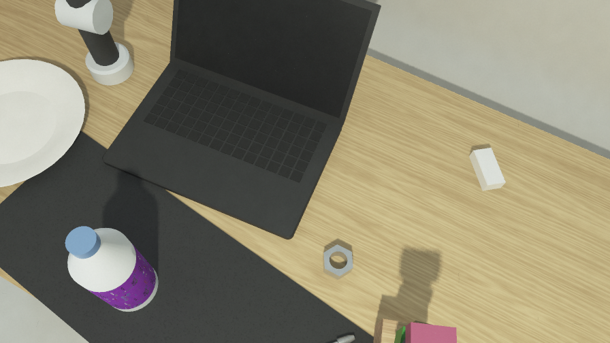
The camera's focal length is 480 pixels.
Work out how far the point at column 65, row 77 is from the camera's viewpoint. Answer: around 76.7 cm
Hey, which is nearer the camera, the laptop at column 249, row 105 or the bottle at column 110, row 267? Answer: the bottle
Need to know the nearer one: the point at column 374, row 263 or the point at column 375, row 47. Answer: the point at column 374, row 263
Let me know whether the block at column 487, row 169 is farther from the camera than 53 cm. Yes or no? Answer: yes
The nut at column 340, row 253 — depth? Answer: around 66.0 cm
What distance separates the bottle at column 110, row 267 from the nut at column 340, row 253? Answer: around 29.8 cm
